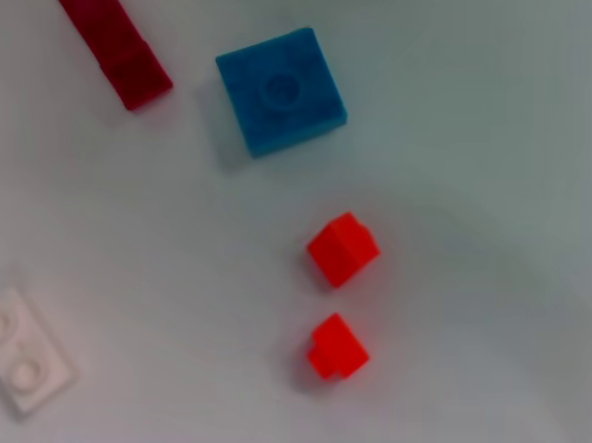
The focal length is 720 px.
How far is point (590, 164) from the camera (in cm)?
23.1
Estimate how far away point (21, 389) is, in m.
0.195
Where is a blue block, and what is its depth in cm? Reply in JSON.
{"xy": [281, 90], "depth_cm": 22.2}
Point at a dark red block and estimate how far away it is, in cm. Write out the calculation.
Location: (110, 32)
Edges: (89, 47), (130, 20)
Size in the image = sqrt((130 - 89)^2 + (47 - 20)^2) = 49 px
Physical size: about 1.5 cm
Depth = focal length * physical size / size in the image = 720 * 1.5 / 49 = 22.0 cm
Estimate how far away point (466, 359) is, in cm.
21.3
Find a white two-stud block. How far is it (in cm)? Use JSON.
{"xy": [22, 367], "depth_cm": 19.7}
